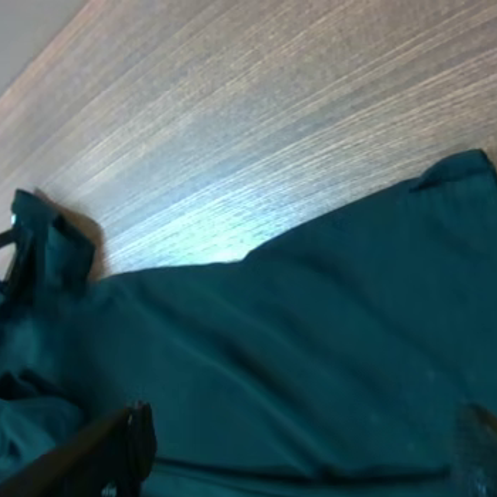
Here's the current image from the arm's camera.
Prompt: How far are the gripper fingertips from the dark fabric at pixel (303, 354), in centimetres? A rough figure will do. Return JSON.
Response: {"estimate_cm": 21}

